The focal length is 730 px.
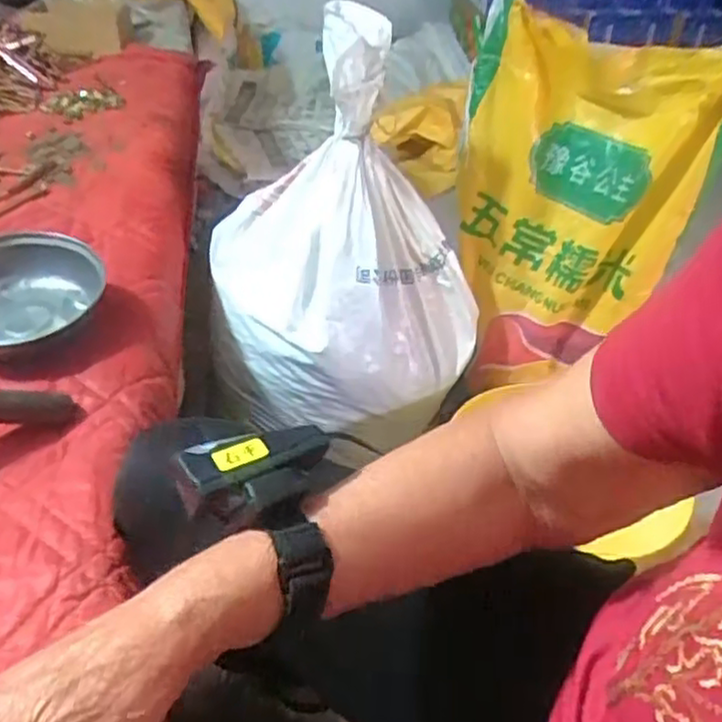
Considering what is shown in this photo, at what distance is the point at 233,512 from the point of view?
326 mm

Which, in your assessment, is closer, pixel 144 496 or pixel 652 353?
pixel 652 353

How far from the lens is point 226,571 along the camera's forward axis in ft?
0.992

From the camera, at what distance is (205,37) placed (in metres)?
1.891

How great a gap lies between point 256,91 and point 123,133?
1.299 m

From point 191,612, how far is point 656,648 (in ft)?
0.616

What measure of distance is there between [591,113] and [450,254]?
0.229 m

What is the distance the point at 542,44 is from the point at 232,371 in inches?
20.40

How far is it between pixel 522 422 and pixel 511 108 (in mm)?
627

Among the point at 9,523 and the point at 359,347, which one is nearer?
the point at 9,523

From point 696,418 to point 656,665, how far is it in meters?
0.102

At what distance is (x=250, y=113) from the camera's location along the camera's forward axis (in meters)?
2.217

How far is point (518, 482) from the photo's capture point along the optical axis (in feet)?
1.200

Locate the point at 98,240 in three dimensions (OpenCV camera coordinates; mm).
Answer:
(-281, -129, 769)

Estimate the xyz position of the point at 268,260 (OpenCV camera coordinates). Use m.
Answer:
(-0.111, -0.120, 0.864)

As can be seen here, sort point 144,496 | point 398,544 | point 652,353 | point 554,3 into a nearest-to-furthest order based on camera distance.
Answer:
1. point 652,353
2. point 398,544
3. point 144,496
4. point 554,3

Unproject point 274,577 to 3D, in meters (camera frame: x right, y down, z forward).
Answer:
(-0.037, 0.092, 0.309)

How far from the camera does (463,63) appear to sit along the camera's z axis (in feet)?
8.116

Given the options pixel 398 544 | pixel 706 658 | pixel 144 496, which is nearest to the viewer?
pixel 706 658

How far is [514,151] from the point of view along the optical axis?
909mm

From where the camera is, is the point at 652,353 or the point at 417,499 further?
the point at 417,499

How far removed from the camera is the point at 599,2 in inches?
96.64

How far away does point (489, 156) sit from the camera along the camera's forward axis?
2.949 ft
